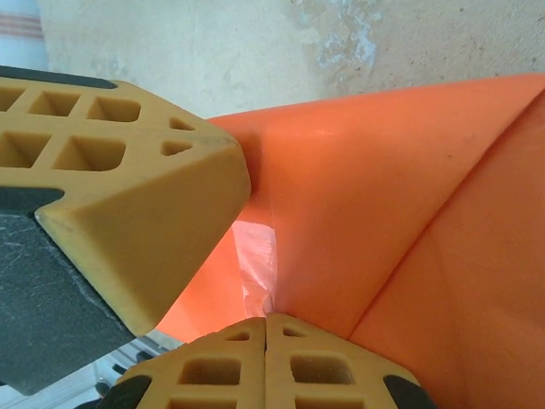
viewer distance to point column 237, row 315	4.1in
camera-to-point column 345, row 180 distance	2.7in
point column 399, row 310 depth	2.6in
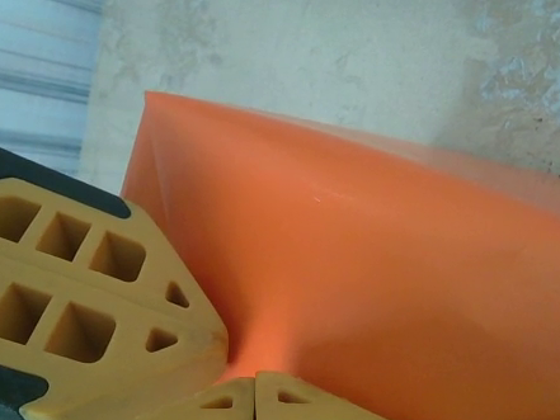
viewer distance to point column 205, row 59	16.1in
camera-to-point column 502, row 287 distance	2.6in
point column 233, row 263 depth	4.2in
